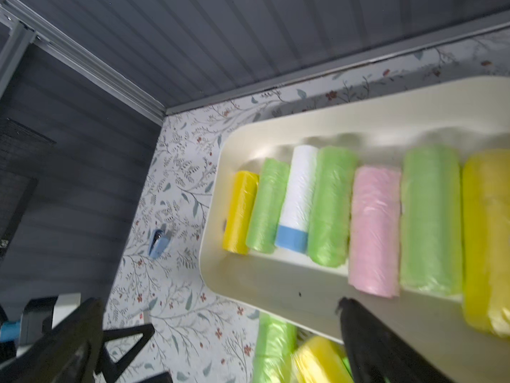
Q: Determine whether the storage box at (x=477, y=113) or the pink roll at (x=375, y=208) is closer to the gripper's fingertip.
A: That's the pink roll.
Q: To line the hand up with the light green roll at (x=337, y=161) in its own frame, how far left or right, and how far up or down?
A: You'd move 14.6 cm to the right and 3.5 cm down.
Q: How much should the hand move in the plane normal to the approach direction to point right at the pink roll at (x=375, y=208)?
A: In the gripper's own frame, pointing the fingers straight at the pink roll at (x=375, y=208) calls for a shift of 17.2 cm to the right and 6.6 cm down.
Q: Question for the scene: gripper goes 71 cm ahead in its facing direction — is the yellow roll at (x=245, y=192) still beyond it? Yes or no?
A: No
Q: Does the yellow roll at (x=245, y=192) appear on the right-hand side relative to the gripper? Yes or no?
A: Yes
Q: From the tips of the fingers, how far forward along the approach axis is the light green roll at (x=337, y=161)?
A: Approximately 22.6 cm.
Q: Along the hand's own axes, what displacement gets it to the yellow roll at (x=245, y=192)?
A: In gripper coordinates, the offset from the fingertips to the yellow roll at (x=245, y=192) is 3.3 cm to the right, 11.6 cm down and 28.8 cm forward.
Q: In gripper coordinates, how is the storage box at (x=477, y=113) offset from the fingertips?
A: The TCP reaches the storage box at (x=477, y=113) after a tool-frame translation of 26.8 cm to the right, 2.9 cm up and 19.5 cm forward.
